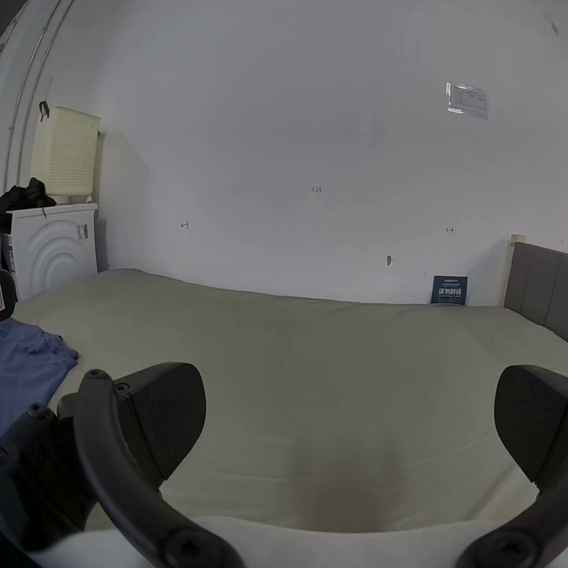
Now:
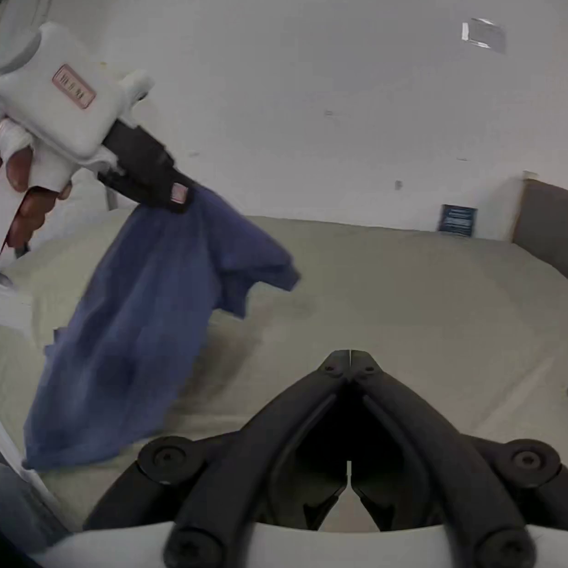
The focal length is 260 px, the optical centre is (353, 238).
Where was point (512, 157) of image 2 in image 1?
[499, 221]
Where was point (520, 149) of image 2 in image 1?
[506, 213]
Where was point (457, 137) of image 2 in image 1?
[444, 208]
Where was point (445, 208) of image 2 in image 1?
[437, 279]
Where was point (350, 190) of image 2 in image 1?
[340, 267]
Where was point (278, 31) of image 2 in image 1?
[268, 103]
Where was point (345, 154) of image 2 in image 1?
[334, 230]
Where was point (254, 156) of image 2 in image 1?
[244, 231]
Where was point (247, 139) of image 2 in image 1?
[237, 213]
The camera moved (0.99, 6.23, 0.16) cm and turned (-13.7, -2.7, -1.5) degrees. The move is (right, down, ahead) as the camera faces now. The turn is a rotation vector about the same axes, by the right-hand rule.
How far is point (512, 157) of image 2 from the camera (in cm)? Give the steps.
In image 1: (499, 221)
Lens distortion: too large to triangulate
Depth ~ 104.9 cm
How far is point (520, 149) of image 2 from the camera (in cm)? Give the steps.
In image 1: (506, 213)
Lens distortion: too large to triangulate
Depth ~ 103.4 cm
